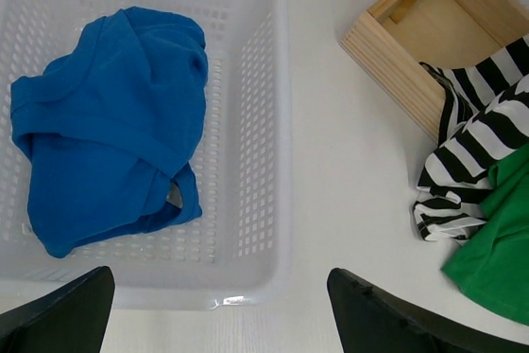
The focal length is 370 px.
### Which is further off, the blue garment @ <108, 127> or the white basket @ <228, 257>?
The white basket.

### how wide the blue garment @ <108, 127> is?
Approximately 170 mm.

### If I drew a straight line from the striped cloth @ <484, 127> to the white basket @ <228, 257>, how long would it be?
Approximately 290 mm.

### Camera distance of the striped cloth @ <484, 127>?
Approximately 365 mm.

